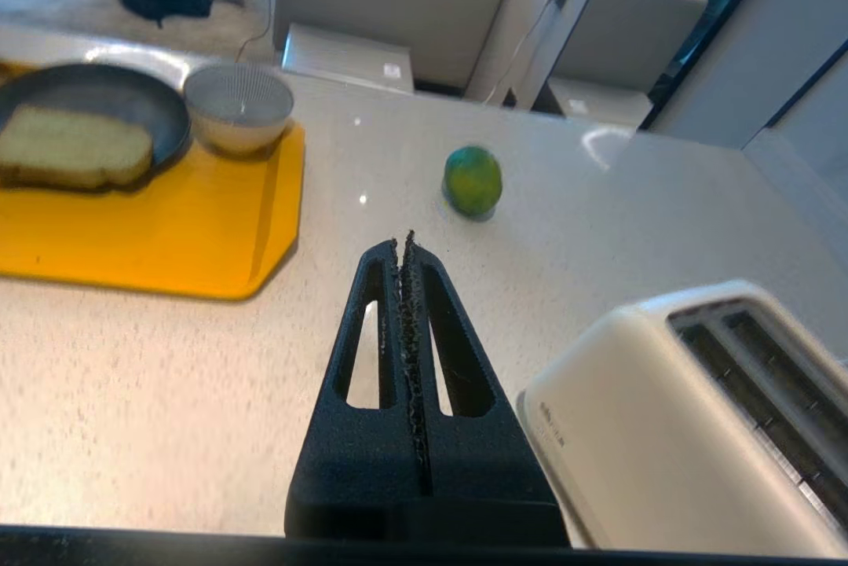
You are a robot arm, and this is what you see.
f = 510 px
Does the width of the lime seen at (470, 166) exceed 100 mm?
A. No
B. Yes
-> A
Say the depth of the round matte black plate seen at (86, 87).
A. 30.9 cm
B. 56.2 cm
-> B
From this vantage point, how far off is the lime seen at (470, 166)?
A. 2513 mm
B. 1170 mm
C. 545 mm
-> C
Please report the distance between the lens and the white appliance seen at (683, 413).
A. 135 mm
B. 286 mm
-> B
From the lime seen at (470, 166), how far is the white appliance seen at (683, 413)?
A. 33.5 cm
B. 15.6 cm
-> A
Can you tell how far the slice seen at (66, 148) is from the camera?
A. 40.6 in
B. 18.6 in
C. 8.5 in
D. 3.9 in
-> B
